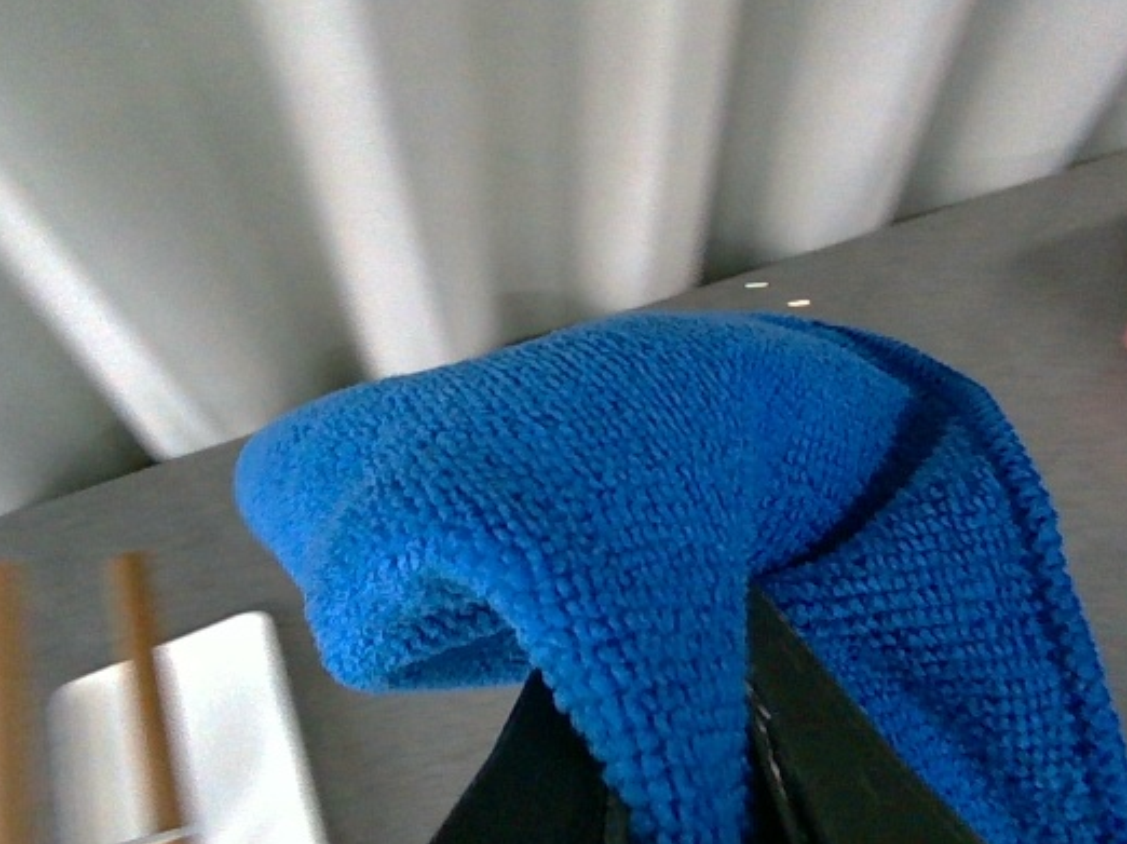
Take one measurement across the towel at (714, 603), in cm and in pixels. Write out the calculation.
Real size ~ 9.0 cm
Opposite edges: (306, 606), (1078, 602)
Size in the image = sqrt((1078 - 306)**2 + (606 - 602)**2) = 772 px
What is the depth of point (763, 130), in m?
0.563
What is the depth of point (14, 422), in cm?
48.0
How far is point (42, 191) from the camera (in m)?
0.350
